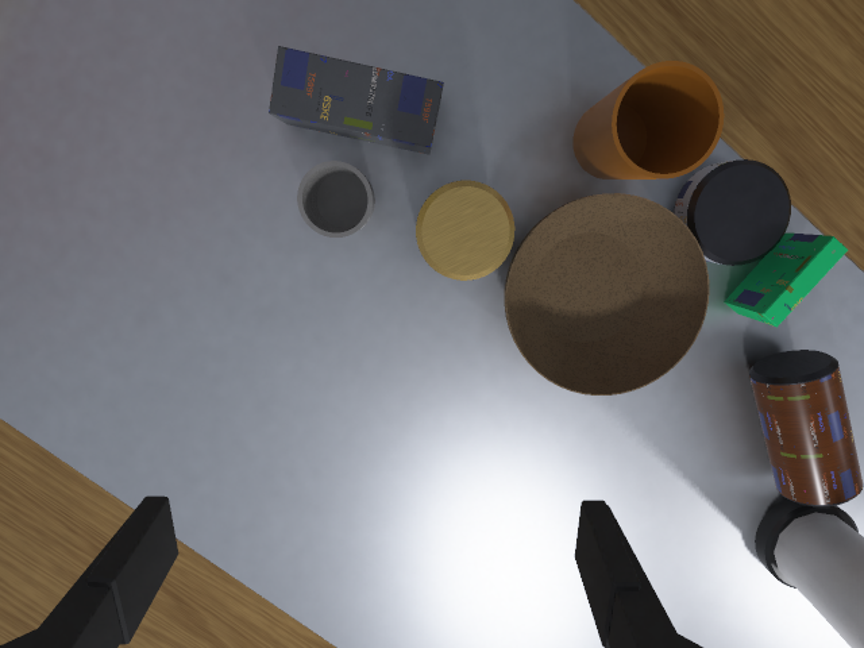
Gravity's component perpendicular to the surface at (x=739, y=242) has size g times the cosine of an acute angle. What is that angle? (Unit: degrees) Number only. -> 0
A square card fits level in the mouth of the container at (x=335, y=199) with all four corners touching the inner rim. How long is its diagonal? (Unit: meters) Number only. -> 0.050
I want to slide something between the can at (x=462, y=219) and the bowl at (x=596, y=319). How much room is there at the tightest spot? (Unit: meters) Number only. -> 0.016
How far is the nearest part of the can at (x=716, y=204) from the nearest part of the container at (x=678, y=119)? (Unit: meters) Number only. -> 0.040
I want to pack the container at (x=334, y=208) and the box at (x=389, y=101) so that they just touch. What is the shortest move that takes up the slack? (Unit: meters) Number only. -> 0.023
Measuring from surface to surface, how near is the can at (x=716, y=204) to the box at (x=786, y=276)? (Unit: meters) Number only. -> 0.014
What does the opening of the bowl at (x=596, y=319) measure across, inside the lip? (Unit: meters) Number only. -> 0.159
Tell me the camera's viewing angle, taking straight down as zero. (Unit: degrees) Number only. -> 11
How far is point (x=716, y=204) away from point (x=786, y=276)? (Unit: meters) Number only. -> 0.080
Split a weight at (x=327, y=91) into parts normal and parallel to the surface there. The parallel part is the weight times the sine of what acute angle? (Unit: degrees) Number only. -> 0
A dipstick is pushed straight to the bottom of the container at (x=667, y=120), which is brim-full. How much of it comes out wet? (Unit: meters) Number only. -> 0.113
